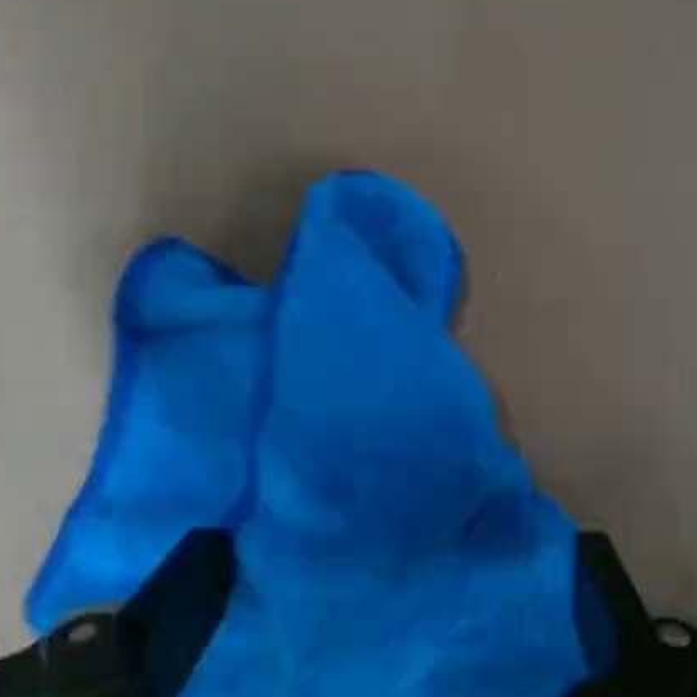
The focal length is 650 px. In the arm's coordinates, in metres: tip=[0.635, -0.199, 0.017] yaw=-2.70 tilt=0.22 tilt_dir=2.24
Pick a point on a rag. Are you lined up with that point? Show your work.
Rag: pixel (352, 476)
Where the gripper would land: (402, 545)
Gap right in the image ≈ -0.010 m
Gap up in the image ≈ 0.023 m
Image right, in the arm's axes = (cos(yaw), sin(yaw)) = (cos(-2.70), sin(-2.70)) = (-0.904, -0.427)
Image up, in the arm's axes = (-sin(yaw), cos(yaw)) = (0.427, -0.904)
Move = gap right · image right + gap up · image up = -0.010 · (-0.904, -0.427) + 0.023 · (0.427, -0.904) = (0.019, -0.017) m
Target = tip + move = (0.635, -0.199) + (0.019, -0.017) = (0.654, -0.216) m
Length of the move = √(0.019² + (-0.017)²) = 0.025 m
Lined up (within 0.02 m)? 0.025 ≥ 0.02, so no
